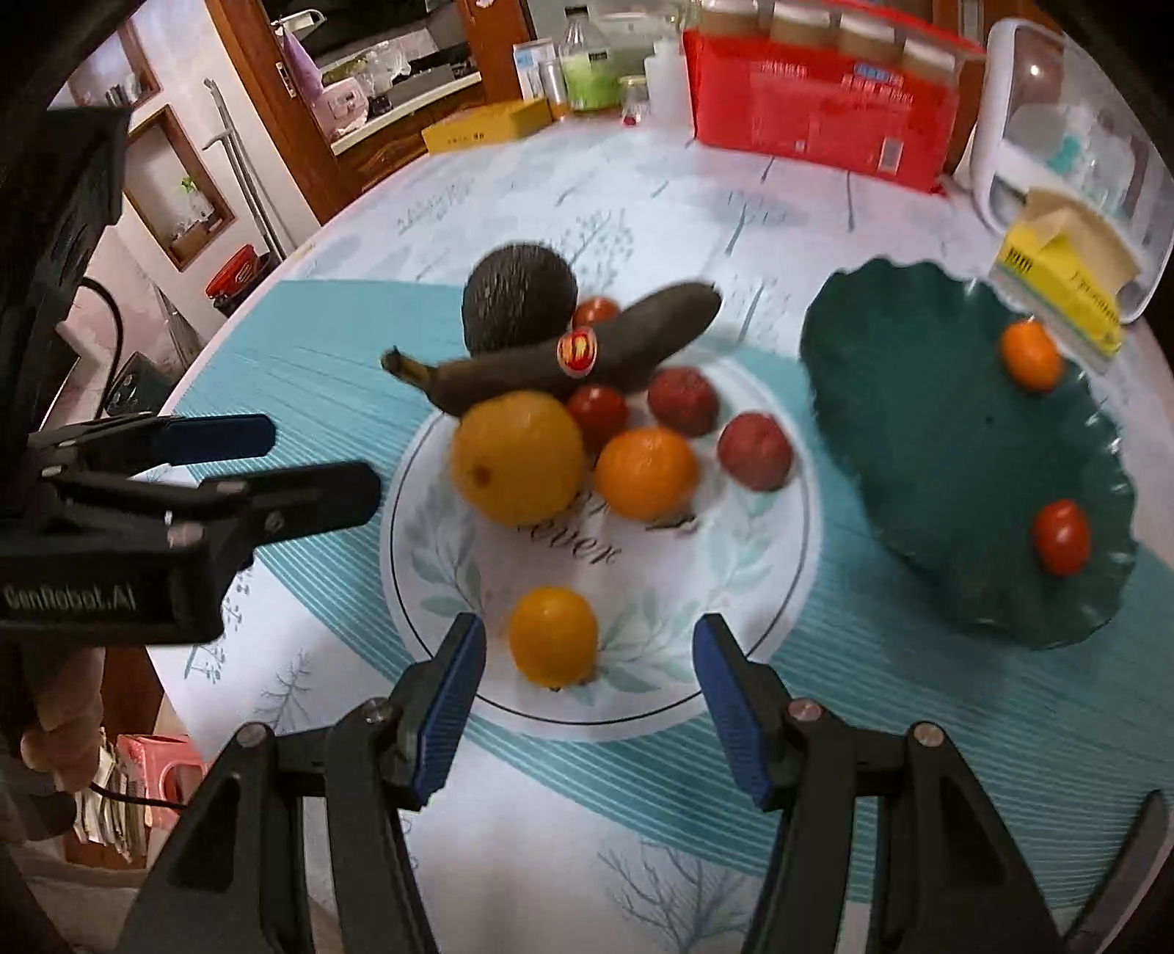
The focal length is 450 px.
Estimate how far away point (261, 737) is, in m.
0.06
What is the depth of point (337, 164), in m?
0.87
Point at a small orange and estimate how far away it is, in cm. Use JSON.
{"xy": [555, 635], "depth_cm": 14.3}
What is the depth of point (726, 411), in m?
0.20
